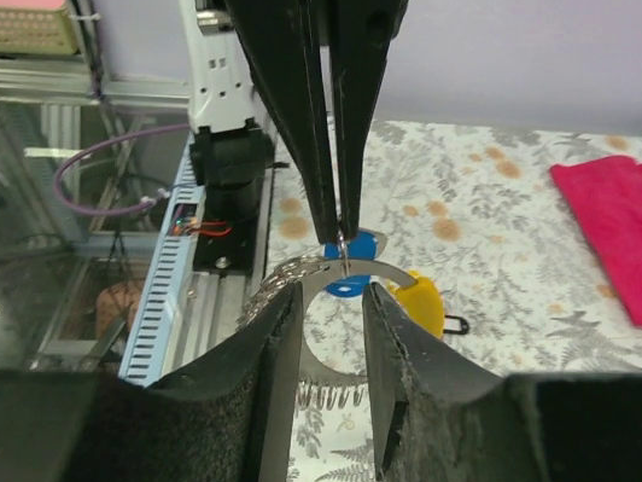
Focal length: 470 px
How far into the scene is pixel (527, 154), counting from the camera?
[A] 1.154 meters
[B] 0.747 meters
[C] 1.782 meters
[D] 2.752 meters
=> B
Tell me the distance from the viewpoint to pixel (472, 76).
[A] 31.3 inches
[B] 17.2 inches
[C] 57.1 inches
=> A
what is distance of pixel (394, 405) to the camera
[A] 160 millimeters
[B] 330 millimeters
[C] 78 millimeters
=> C
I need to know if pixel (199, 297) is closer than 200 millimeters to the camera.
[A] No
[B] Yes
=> A
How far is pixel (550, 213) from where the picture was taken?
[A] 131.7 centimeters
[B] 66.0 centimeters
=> B
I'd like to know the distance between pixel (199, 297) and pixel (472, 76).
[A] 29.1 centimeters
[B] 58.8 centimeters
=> B
